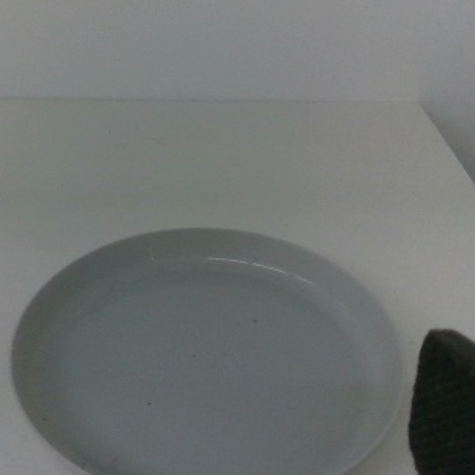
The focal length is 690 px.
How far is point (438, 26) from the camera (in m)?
0.59
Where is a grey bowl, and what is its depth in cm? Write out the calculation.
Location: (205, 337)
Edge pixels: (13, 352), (401, 352)
Apparent size = 401 - 13 = 388 px
True size ≈ 18.7 cm
Depth = focal length · true size / apparent size = 690 · 18.7 / 388 = 33.3 cm
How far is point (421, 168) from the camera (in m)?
0.54
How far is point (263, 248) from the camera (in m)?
0.41
